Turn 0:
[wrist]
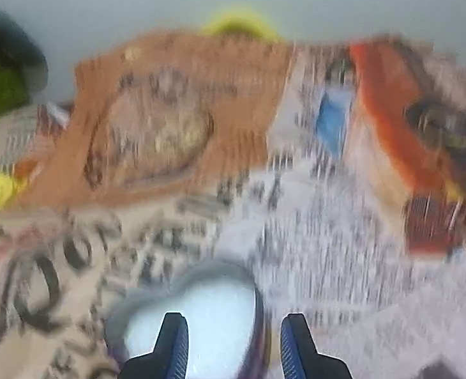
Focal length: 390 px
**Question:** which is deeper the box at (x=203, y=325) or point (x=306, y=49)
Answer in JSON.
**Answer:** {"value": "point (x=306, y=49)"}

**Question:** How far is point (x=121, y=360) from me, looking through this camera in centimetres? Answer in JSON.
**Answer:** {"value_cm": 21.0}

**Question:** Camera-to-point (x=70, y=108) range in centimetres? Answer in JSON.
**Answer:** {"value_cm": 99.7}

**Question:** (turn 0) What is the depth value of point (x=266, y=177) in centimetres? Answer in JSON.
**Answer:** {"value_cm": 42.5}

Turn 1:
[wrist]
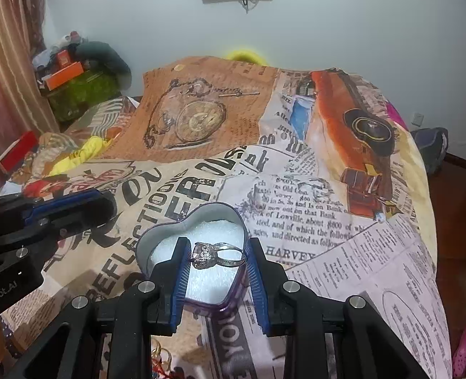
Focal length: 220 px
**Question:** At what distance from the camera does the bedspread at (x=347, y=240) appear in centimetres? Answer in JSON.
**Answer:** {"value_cm": 19.9}

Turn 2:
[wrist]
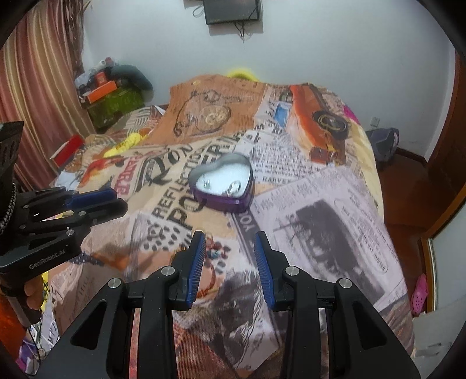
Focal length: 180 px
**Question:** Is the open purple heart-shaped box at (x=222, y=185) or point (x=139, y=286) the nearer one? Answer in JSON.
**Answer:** {"value": "point (x=139, y=286)"}

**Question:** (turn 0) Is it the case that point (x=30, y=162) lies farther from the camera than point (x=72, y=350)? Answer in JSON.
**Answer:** {"value": true}

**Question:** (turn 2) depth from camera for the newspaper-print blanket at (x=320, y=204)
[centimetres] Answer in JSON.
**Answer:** {"value_cm": 23.8}

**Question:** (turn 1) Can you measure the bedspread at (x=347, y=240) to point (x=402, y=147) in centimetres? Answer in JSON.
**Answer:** {"value_cm": 40.2}

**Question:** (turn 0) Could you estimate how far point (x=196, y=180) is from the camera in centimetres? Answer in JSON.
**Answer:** {"value_cm": 50.6}

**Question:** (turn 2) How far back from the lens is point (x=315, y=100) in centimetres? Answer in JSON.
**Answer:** {"value_cm": 58.2}

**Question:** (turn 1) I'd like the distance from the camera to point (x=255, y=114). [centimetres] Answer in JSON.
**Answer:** {"value_cm": 45.2}

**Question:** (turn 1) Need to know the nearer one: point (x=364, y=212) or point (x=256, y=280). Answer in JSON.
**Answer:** {"value": "point (x=256, y=280)"}

